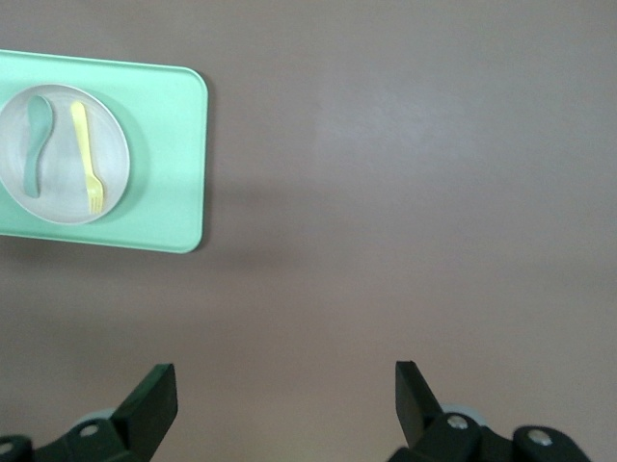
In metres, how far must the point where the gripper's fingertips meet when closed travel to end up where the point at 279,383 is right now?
0.49

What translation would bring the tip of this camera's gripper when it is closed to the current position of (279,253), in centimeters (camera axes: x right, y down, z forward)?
(-3.7, -2.8, 40.4)

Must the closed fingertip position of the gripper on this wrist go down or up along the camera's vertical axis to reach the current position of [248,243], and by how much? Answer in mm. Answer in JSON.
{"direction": "up", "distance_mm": 44}

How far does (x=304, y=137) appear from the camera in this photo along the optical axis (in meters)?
0.53

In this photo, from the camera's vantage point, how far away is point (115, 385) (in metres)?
0.62

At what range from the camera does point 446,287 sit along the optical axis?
56.9 cm

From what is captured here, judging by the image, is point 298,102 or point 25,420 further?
point 25,420

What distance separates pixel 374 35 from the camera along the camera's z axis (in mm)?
504

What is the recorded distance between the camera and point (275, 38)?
510 mm

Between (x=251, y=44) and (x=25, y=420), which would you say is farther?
(x=25, y=420)

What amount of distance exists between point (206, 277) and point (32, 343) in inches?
12.71

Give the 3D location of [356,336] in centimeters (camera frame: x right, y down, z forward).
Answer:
(7.2, 16.4, 58.9)

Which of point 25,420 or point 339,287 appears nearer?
point 339,287

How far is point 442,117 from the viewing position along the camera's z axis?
522 millimetres

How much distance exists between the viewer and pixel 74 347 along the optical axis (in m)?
0.61

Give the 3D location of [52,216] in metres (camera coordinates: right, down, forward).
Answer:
(-0.390, -0.025, 0.558)

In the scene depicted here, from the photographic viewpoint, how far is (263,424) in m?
0.63

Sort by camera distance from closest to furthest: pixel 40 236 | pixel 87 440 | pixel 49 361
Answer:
pixel 87 440
pixel 40 236
pixel 49 361

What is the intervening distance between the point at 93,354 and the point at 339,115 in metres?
0.55

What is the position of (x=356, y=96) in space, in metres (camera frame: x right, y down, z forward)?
(0.063, -0.191, 0.521)

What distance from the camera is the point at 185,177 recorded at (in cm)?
54.9

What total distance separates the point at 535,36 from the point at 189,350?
2.252 ft

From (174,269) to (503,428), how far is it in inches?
23.51

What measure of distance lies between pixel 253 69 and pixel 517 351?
1.922 ft

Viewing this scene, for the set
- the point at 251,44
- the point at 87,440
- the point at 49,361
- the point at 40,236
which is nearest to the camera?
the point at 87,440

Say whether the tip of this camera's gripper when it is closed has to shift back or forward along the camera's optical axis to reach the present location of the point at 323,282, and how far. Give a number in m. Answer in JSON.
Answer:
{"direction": "forward", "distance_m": 0.411}

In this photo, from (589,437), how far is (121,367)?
2.560 ft
